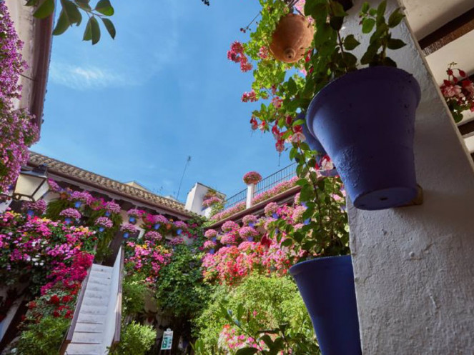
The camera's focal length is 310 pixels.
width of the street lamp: 1.2 ft
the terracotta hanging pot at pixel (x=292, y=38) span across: 0.7 ft
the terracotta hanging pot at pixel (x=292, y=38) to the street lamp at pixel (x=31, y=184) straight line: 7.9 ft
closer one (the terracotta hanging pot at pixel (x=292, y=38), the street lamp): the terracotta hanging pot
